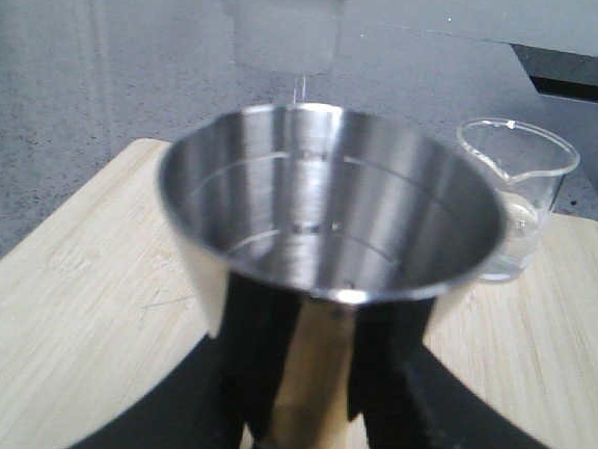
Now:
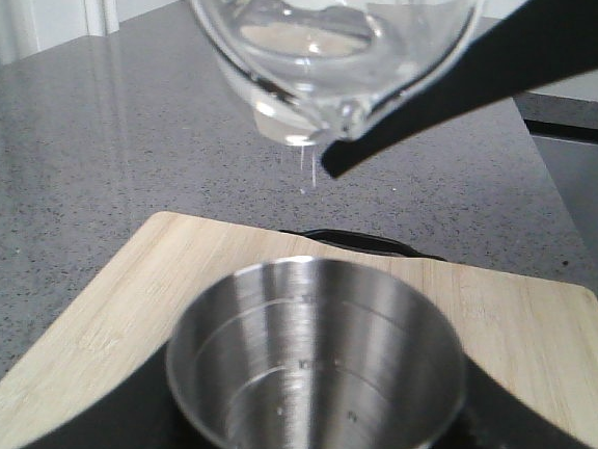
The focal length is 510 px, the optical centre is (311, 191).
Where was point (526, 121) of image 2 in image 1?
[531, 76]
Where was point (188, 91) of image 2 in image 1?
[174, 32]
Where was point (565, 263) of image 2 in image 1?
[573, 203]
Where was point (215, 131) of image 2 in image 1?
[203, 70]
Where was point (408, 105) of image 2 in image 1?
moved
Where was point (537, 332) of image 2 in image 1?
[549, 262]
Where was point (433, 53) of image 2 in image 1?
moved
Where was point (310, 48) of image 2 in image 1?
out of view
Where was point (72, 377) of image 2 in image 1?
[40, 295]
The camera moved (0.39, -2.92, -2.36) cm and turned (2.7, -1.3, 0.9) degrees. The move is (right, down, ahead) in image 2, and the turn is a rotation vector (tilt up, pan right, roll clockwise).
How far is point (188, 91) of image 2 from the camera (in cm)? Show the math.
In image 1: (174, 32)
Lens distortion: small
With the camera's turn undone = (174, 32) rotated by (-2.7, 1.3, -0.9) degrees = (186, 61)
Shift in y = 61 - 91 = -30 px
Pixels from centre = 61 - 191 = -130 px
Depth = (focal length * move down - pixels from centre * move ahead) / shift = (510 * (-2.92) - (-130) * (-2.36)) / (-30) = (-1489.2 - 306.8) / (-30) = -1796 / (-30) = 59.9 cm
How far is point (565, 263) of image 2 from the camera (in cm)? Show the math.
In image 1: (573, 203)
Lens distortion: small
With the camera's turn undone = (573, 203) rotated by (-2.7, 1.3, -0.9) degrees = (589, 223)
Shift in y = 223 - 263 = -40 px
Pixels from centre = 223 - 191 = 32 px
Depth = (focal length * move down - pixels from centre * move ahead) / shift = (510 * (-2.92) - 32 * (-2.36)) / (-40) = (-1489.2 - (-75.52)) / (-40) = -1413.68 / (-40) = 35.3 cm
